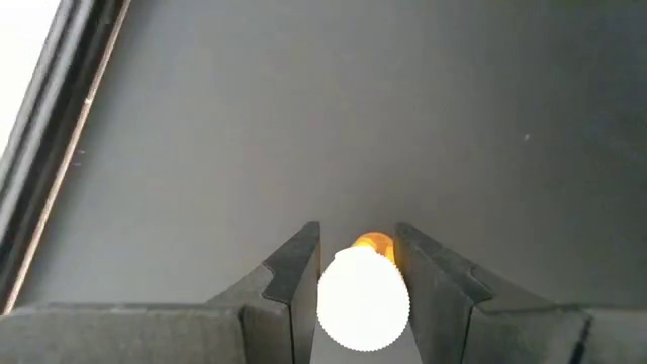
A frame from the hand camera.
(1) Camera-to-pixel (200, 223) range, in inches?
Solution: roughly 7.3 in
(2) dist pixel (192, 242) to pixel (14, 91), in inches?
Solution: roughly 5.6 in
(3) What's the straight distance from pixel (297, 295) over to pixel (471, 15), in inches?
Solution: roughly 6.6 in
